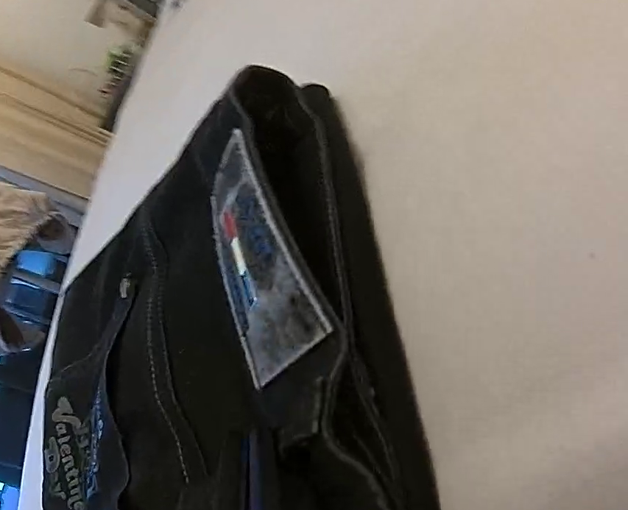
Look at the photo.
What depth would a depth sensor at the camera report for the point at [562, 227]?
9.4 centimeters
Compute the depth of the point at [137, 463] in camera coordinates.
16.1 centimeters
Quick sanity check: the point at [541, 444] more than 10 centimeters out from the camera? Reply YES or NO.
NO
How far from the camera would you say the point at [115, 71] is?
180.9 centimeters
